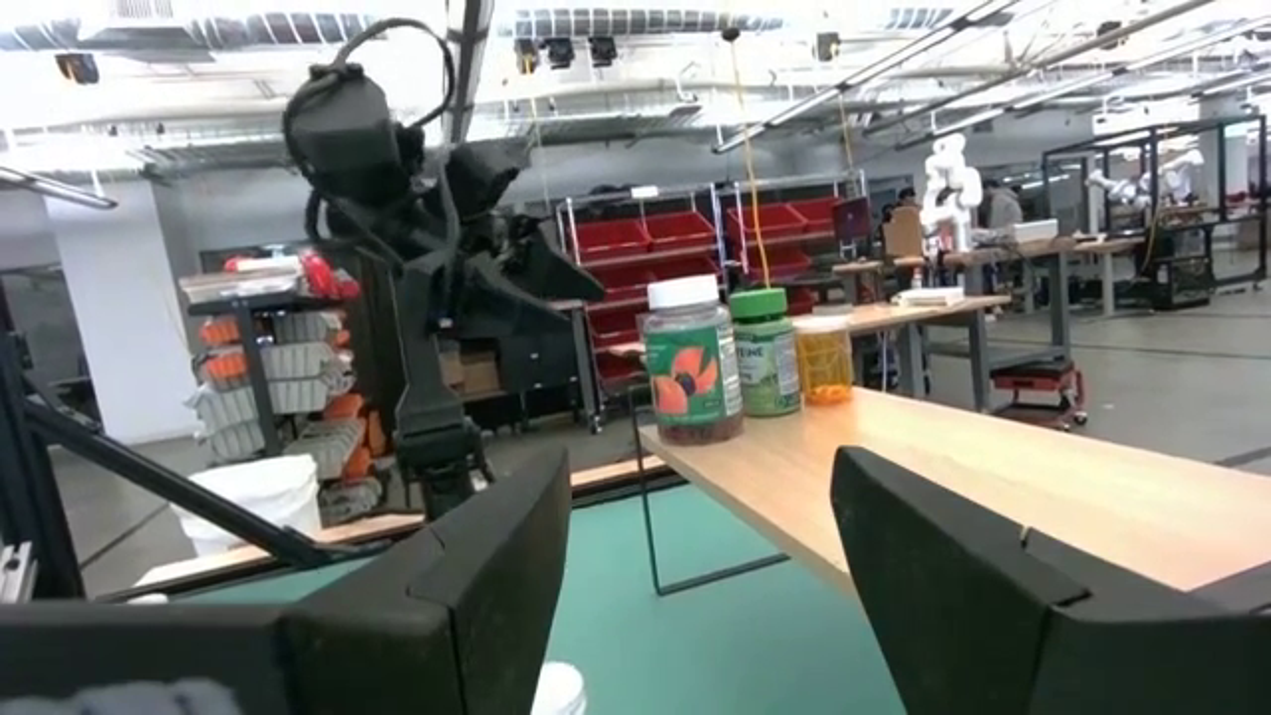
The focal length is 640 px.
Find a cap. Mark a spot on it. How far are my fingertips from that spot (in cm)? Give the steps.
Where the fingertips would meet: at (700, 470), depth ≈ 10.9 cm
Cap: at (686, 290), depth ≈ 46.2 cm
Ahead = object depth - fingertip depth = 46.2 - 10.9 = 35.3 cm
Right of the fingertips ≈ 2.4 cm
Down from the fingertips ≈ -6.9 cm
Total distance = sqrt(ahead^2 + right^2 + down^2) = sqrt(35.3^2 + 2.4^2 + (-6.9)^2) = 36.0 cm
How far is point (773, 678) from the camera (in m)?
0.416
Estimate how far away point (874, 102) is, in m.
5.174
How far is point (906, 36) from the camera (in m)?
4.941
